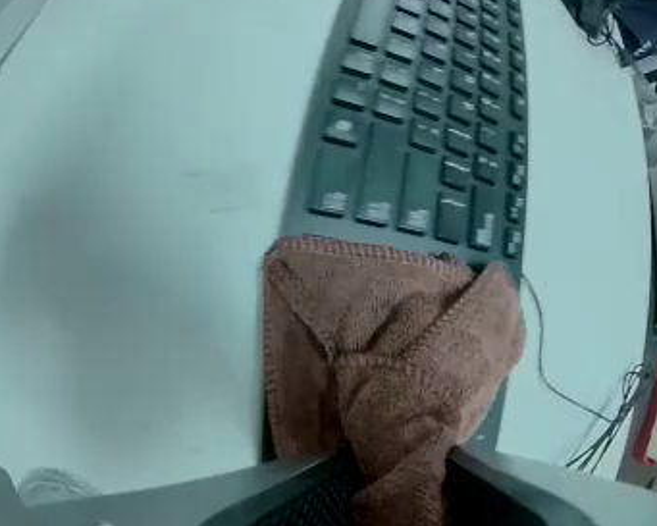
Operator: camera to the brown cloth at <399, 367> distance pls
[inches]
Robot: 3.9
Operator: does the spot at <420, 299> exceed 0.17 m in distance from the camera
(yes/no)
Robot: No.
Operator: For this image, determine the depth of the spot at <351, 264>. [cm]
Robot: 11.9
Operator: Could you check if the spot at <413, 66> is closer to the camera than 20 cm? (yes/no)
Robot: Yes.
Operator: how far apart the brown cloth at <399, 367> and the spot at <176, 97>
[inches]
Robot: 5.8
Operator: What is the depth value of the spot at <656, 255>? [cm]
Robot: 23.8
